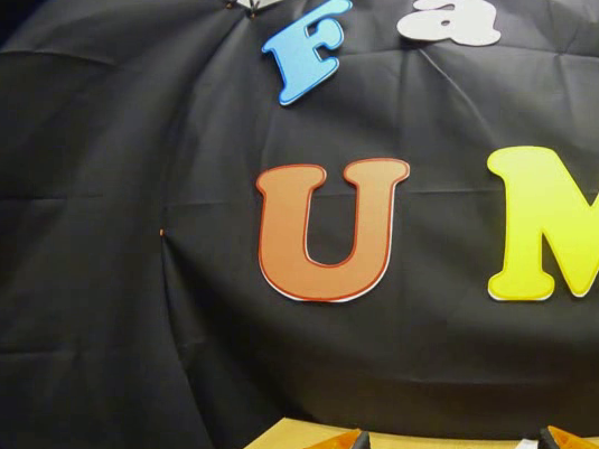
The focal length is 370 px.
<question>Is the spot at (582,317) nearer the camera than the spot at (240,185), or is it the reverse?</question>
<answer>spot at (582,317)</answer>
<question>The spot at (424,296) is how far from the camera? Use inches. Just the number.</question>
<answer>21.2</answer>
<question>The spot at (318,368) vs the spot at (456,356): is the first one farther from the camera?</question>
<answer>yes</answer>
<question>The spot at (459,168) — depth? Use inches. Just the number.</question>
<answer>21.9</answer>
